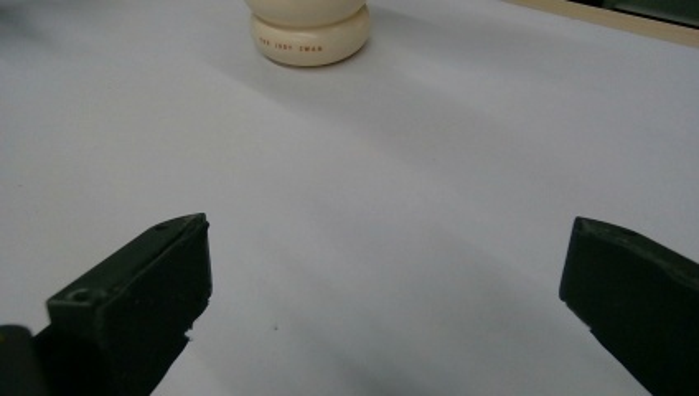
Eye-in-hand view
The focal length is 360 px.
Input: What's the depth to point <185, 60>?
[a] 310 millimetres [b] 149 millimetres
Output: [a] 310 millimetres
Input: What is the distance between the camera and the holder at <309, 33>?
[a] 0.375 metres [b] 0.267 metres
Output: [b] 0.267 metres
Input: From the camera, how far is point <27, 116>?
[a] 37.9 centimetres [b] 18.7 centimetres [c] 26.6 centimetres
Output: [c] 26.6 centimetres
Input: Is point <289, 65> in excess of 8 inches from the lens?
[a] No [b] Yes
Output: [b] Yes
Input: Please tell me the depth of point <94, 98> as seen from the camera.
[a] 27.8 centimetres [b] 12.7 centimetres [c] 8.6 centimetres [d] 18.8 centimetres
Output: [a] 27.8 centimetres
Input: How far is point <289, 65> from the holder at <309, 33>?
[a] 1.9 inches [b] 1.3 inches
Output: [b] 1.3 inches
